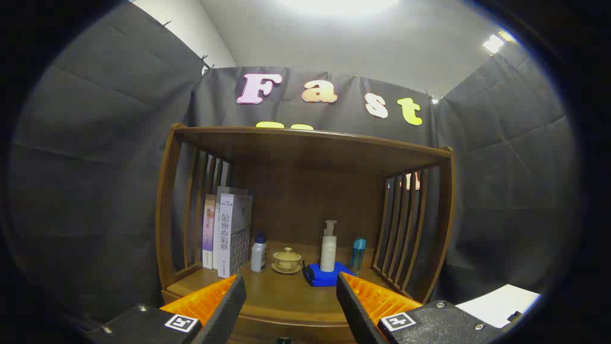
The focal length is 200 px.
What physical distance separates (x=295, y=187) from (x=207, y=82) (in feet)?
3.618

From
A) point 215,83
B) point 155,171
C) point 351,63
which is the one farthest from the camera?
point 351,63

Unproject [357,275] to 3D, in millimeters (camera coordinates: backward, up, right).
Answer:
(-502, -354, 165)

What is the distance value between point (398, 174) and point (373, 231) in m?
0.238

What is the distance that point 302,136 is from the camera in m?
0.322

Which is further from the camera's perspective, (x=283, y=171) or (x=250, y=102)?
(x=250, y=102)

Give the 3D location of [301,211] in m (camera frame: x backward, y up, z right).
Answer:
(-0.628, -0.146, -0.012)

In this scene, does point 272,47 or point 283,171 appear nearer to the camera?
point 283,171

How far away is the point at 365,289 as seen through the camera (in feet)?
0.345

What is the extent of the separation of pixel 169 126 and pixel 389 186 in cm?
113.8

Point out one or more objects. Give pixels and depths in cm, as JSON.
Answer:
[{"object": "tabletop", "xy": [279, 301], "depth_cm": 32.6}, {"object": "pump bottle", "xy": [328, 247], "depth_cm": 52.0}, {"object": "blue bottle", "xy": [359, 255], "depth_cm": 50.6}, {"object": "lidded cup", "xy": [287, 260], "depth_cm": 47.2}, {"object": "small white bottle", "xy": [259, 252], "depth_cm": 47.0}]

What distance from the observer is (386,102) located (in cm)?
122.7

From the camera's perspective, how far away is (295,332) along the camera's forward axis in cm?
23.9

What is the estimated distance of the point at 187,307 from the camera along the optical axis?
0.227 ft

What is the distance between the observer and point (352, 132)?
114.6 cm

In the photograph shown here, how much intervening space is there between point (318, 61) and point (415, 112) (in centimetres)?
146.3

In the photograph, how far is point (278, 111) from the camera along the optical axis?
118.1 centimetres

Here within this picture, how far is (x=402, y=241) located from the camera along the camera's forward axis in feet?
1.408
